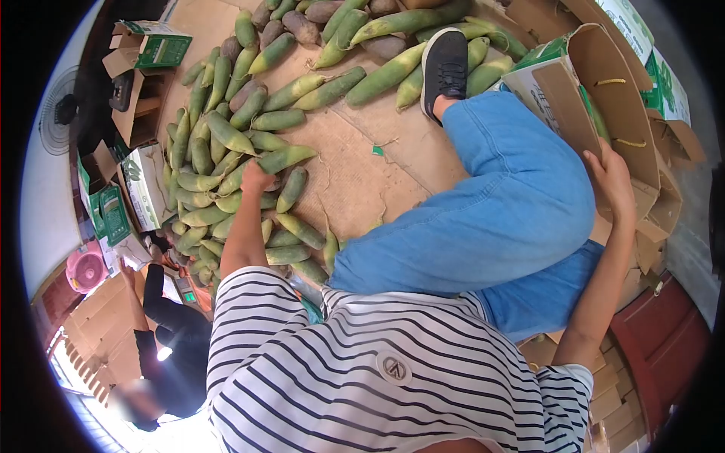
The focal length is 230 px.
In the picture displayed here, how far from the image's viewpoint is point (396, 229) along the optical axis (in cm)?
32.4

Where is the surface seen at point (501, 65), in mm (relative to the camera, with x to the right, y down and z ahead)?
(315, -389, 420)

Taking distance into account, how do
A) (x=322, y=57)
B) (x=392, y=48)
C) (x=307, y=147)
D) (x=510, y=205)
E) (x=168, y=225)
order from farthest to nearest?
(x=168, y=225) → (x=307, y=147) → (x=322, y=57) → (x=392, y=48) → (x=510, y=205)

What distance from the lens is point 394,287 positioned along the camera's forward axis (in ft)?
1.031

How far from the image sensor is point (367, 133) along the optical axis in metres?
0.588

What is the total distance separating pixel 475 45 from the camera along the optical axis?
41.5cm

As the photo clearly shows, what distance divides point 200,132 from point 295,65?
0.358 m

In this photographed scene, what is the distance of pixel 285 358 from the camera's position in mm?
147

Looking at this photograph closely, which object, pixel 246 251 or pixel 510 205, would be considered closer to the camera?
pixel 510 205

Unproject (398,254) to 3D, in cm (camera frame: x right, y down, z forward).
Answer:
(2.9, 4.3, 29.8)

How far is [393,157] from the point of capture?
1.978ft

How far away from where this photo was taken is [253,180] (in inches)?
17.50

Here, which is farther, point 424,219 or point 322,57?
point 322,57

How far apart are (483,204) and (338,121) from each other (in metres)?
0.497

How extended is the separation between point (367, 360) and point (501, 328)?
1.030 feet

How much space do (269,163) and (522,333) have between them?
71.1 cm

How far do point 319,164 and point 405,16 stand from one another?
1.541ft

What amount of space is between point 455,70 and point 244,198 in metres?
0.502

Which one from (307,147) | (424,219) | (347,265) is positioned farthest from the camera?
(307,147)

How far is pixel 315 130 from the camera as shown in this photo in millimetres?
613

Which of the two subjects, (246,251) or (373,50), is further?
(373,50)

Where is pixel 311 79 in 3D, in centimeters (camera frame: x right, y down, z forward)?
(-16.6, -36.5, 50.1)

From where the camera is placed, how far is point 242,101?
533mm
